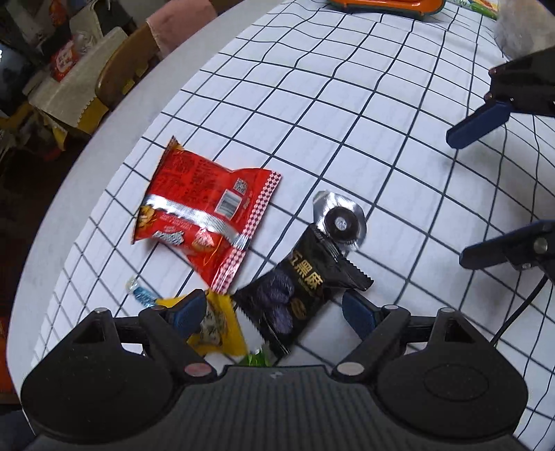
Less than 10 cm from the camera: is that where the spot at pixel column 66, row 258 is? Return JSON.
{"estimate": false}
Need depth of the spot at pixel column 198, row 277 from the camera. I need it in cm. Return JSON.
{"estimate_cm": 19.3}
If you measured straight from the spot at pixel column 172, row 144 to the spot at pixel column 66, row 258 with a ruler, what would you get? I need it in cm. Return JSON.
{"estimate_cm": 20.0}
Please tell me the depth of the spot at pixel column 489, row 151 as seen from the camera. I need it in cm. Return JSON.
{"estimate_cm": 16.7}
